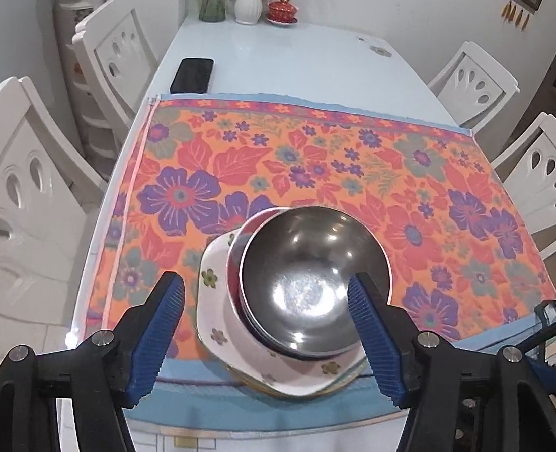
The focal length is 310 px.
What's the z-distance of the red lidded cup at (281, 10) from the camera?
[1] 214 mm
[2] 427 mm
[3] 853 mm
[3]
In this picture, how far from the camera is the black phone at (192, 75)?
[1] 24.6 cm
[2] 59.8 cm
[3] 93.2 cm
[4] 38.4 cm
[2]
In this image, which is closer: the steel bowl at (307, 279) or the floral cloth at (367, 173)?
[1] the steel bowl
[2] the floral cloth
[1]
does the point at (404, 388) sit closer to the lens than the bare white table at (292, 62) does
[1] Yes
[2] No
[1]
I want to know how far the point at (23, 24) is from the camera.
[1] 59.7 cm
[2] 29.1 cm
[1]
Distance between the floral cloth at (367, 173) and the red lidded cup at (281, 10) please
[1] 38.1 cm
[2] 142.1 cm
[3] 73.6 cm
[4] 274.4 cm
[3]
